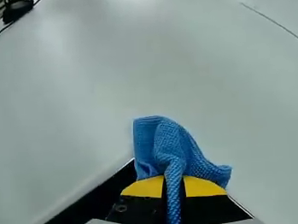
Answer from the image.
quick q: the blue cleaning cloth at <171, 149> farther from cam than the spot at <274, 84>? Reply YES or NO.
NO
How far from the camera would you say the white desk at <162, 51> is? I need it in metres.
approximately 0.217 metres
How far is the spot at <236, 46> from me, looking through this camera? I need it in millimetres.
approximately 223 millimetres
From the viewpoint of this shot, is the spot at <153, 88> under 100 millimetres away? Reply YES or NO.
NO
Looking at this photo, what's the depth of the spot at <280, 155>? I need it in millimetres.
approximately 137 millimetres
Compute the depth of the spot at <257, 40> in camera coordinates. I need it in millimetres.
approximately 234 millimetres
